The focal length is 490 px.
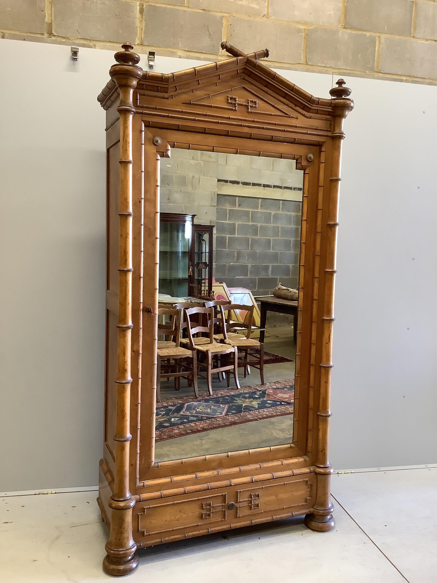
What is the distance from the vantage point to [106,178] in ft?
7.87

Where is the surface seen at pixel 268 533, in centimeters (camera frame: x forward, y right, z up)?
(233, 24, -116)

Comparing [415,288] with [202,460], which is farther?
[415,288]

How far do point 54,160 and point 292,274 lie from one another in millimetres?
1340

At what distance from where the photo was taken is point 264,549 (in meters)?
2.21

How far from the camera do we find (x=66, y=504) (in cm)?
250

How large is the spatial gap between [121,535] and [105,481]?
34 centimetres

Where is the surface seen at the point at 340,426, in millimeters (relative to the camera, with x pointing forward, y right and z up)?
(2941, 738, -820)

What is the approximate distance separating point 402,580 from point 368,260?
166cm

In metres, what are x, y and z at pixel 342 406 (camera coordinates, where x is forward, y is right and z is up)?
(2.94, 0.75, -0.69)

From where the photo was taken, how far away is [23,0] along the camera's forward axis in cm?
254

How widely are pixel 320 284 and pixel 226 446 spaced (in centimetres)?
87

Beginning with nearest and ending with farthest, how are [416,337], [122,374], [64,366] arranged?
[122,374], [64,366], [416,337]

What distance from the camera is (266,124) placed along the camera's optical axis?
213 centimetres

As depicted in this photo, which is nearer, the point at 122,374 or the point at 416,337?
the point at 122,374

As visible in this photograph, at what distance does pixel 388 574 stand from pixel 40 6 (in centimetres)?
321

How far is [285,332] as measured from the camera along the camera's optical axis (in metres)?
2.30

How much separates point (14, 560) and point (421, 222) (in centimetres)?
278

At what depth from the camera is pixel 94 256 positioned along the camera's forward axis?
2.57 meters

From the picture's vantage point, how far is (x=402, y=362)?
3018 mm

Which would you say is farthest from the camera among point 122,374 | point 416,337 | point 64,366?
point 416,337

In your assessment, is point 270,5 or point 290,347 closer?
point 290,347

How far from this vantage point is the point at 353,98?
2.80 m
